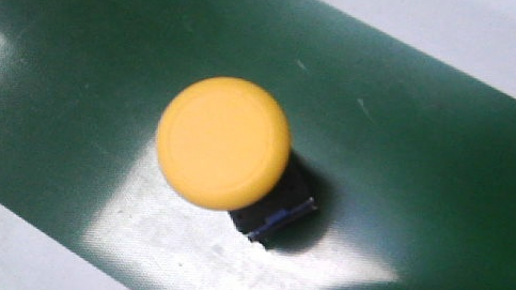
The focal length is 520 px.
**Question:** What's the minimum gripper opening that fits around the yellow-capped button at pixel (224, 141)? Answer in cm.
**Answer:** roughly 4 centimetres

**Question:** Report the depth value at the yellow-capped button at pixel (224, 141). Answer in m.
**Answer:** roughly 0.15 metres

